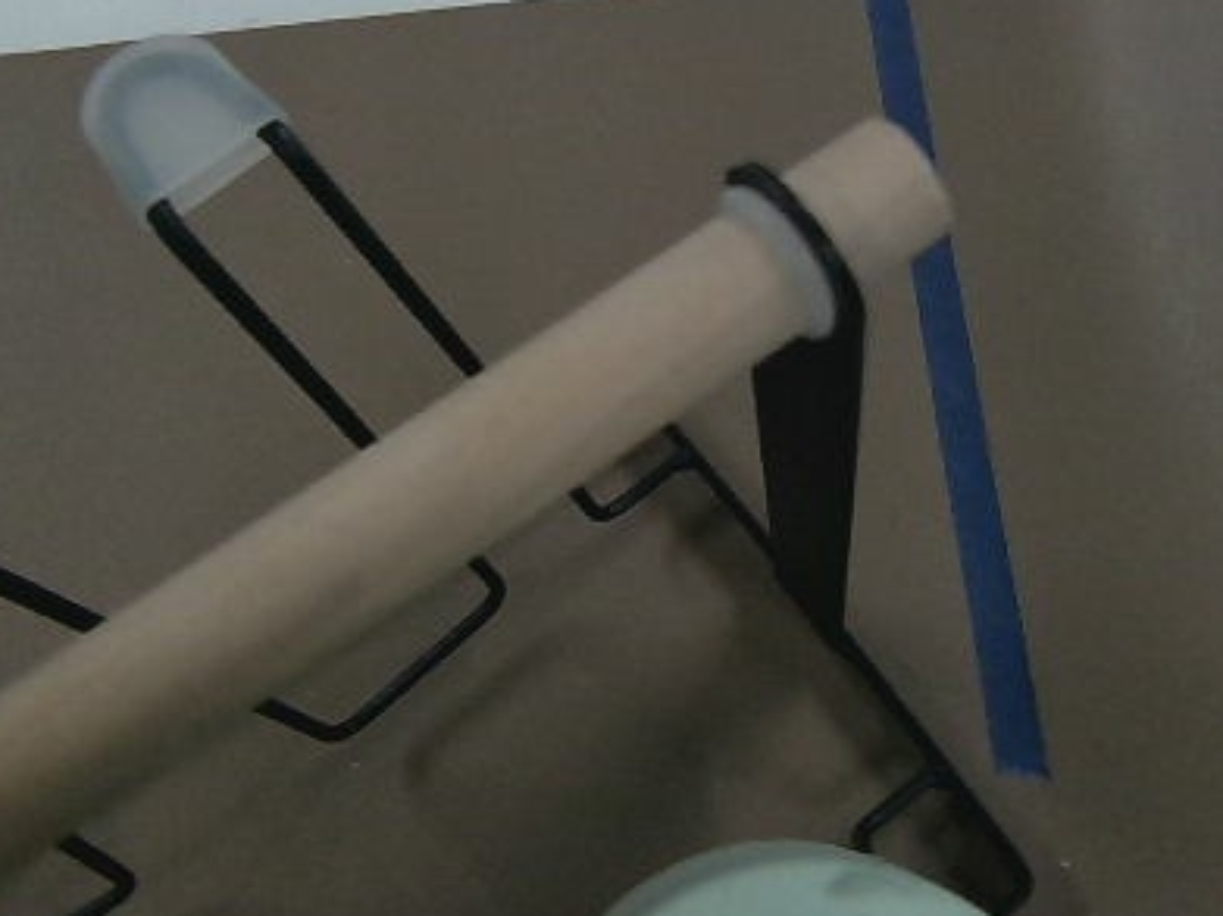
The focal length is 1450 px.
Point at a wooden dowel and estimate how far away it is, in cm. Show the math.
Position in the image: (283, 598)
Edge pixels: (185, 570), (268, 692)
Span in the image = sqrt((268 - 185)^2 + (692 - 570)^2) = 148 px
True span: about 1.3 cm
Depth = focal length * true span / span in the image = 1450 * 1.3 / 148 = 12.7 cm
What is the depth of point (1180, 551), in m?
0.301
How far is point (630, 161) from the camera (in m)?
0.349
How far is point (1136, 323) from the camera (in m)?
0.322
